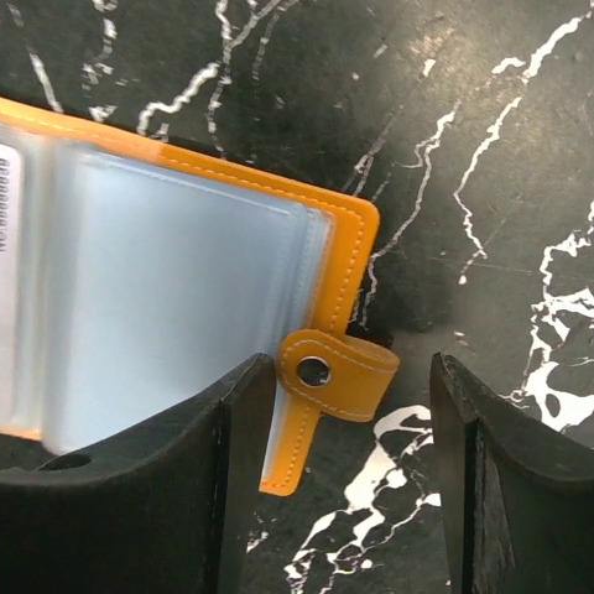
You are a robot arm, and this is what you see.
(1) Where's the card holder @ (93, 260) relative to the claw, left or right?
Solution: Left.
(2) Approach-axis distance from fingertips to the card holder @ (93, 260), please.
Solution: 0.016 m.
